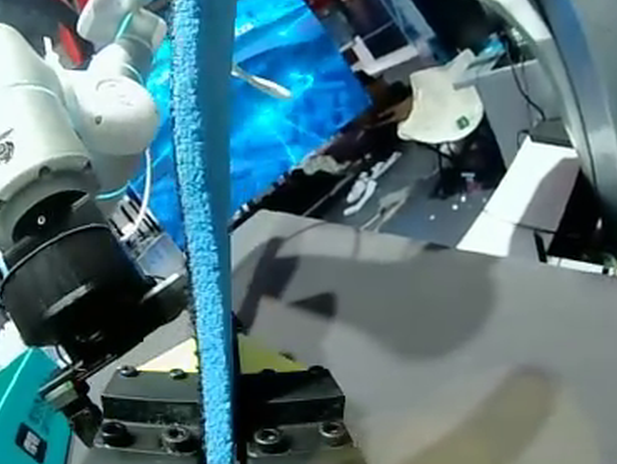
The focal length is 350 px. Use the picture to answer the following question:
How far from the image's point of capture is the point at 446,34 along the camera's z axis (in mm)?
1046

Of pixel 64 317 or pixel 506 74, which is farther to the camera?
pixel 506 74

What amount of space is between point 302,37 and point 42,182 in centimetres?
262.3

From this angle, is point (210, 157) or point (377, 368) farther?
point (377, 368)

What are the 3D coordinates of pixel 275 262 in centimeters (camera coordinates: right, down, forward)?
(-5.9, 5.6, 64.3)

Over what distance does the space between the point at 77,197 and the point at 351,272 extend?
37.2 centimetres

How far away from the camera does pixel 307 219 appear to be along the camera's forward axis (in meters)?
0.73

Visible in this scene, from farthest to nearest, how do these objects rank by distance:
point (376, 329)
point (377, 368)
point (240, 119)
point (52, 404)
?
point (240, 119) → point (376, 329) → point (377, 368) → point (52, 404)

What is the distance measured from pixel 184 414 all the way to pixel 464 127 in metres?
1.95

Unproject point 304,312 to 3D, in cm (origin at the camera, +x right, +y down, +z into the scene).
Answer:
(-0.3, 10.7, 46.4)

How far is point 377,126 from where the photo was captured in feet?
11.47

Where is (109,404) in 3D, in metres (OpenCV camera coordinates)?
(-0.045, 0.043, 0.068)

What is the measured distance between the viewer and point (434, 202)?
1.98 metres

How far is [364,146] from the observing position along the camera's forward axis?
3.52m

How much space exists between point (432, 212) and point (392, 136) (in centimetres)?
163.3

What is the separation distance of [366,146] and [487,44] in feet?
7.80

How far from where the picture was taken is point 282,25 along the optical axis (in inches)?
89.47

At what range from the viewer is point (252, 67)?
2242mm

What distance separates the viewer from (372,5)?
4037 mm

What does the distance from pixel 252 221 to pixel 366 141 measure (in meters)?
2.88

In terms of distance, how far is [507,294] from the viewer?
295 millimetres

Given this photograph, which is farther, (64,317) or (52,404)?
(52,404)

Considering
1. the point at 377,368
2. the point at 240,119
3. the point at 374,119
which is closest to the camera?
the point at 377,368
